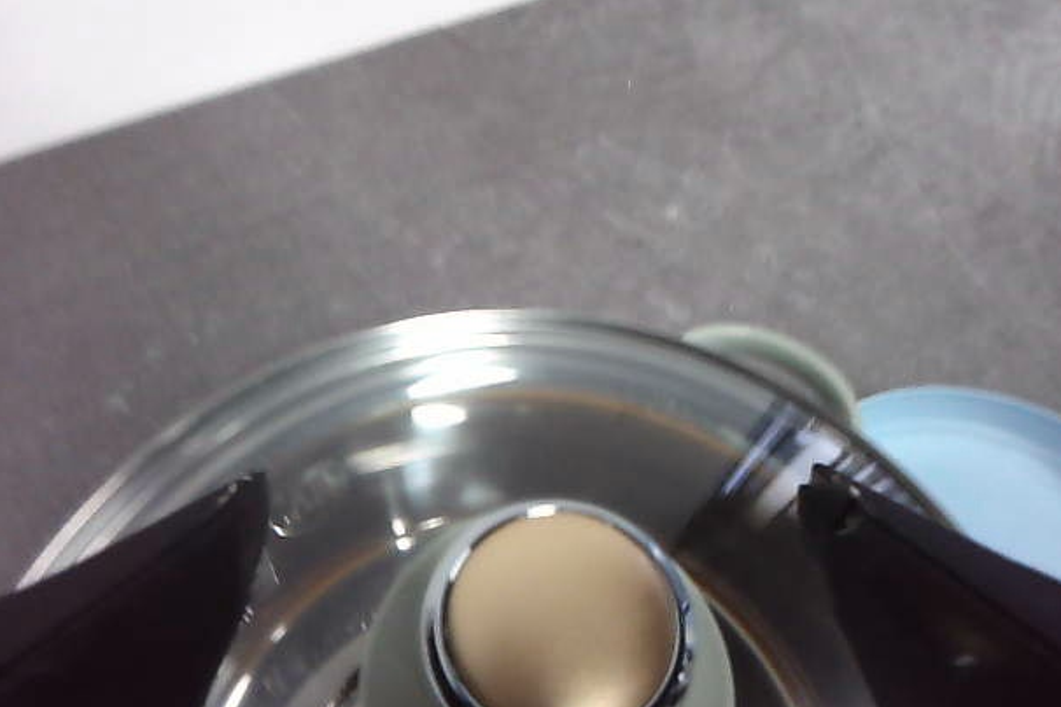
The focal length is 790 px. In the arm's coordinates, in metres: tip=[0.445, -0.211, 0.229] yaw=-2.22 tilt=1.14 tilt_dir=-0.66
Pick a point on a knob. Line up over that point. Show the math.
Knob: at (561, 622)
Where the gripper would land: (534, 556)
Gap right in the image ≈ 0.004 m
Gap up in the image ≈ -0.012 m
Image right, in the arm's axes = (cos(yaw), sin(yaw)) = (cos(-2.22), sin(-2.22)) = (-0.605, -0.797)
Image up, in the arm's axes = (-sin(yaw), cos(yaw)) = (0.797, -0.605)
Move = gap right × image right + gap up × image up = 0.004 × (-0.605, -0.797) + (-0.012) × (0.797, -0.605) = (-0.012, 0.004) m
Target = tip + move = (0.445, -0.211) + (-0.012, 0.004) = (0.433, -0.207) m
Length of the move = √((-0.012)² + 0.004²) = 0.013 m
Lined up before moving (within 0.02 m)? 0.013 < 0.02, so yes
